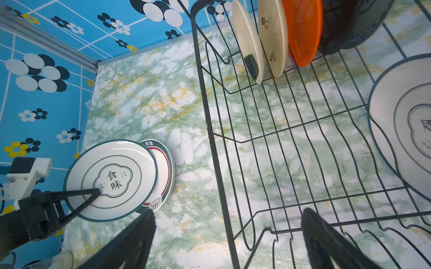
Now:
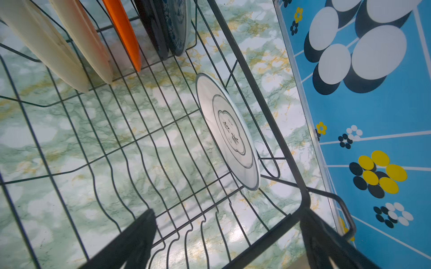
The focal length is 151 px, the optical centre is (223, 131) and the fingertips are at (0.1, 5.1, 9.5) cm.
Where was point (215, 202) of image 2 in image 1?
[377, 216]
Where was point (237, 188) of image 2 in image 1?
[416, 212]
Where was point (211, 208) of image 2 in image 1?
[369, 221]
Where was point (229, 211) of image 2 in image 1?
[390, 237]
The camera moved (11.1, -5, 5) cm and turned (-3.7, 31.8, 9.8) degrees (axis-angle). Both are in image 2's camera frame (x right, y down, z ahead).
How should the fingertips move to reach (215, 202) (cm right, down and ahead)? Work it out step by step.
Match in image 1: (377, 216)
Lens distortion: small
With the camera's turn undone = (377, 216) rotated by (3.7, -31.8, -9.8) degrees = (265, 168)
Shift in x = 265 - 215 = 50 px
Pixels from centre = 265 - 223 = 42 px
Depth = (focal length * move right - pixels from centre * move ahead) / shift = (151 * 11.1 - 42 * 5) / 50 = (1676.1 - 210) / 50 = 1466.1 / 50 = 29.3 cm
Right of the camera: about -1.7 cm
Down from the camera: about 12.9 cm
From the fingertips = (right, down, depth) - fingertips = (-1.7, 12.9, 29.3) - (0.1, 5.1, 9.5) = (-1.8, 7.8, 19.8) cm
If I closed now, would that point be between the fingertips? no
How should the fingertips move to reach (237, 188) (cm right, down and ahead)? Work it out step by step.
Match in image 1: (416, 212)
Lens distortion: small
With the camera's turn undone = (416, 212) rotated by (3.7, -31.8, -9.8) degrees = (282, 158)
Shift in x = 282 - 237 = 45 px
Pixels from centre = 282 - 223 = 59 px
Depth = (focal length * move right - pixels from centre * move ahead) / shift = (151 * 11.1 - 59 * 5) / 45 = (1676.1 - 295) / 45 = 1381.1 / 45 = 30.7 cm
Right of the camera: about 2.8 cm
Down from the camera: about 10.9 cm
From the fingertips = (right, down, depth) - fingertips = (2.8, 10.9, 30.7) - (0.1, 5.1, 9.5) = (2.7, 5.8, 21.2) cm
If I closed now, would that point be between the fingertips? no
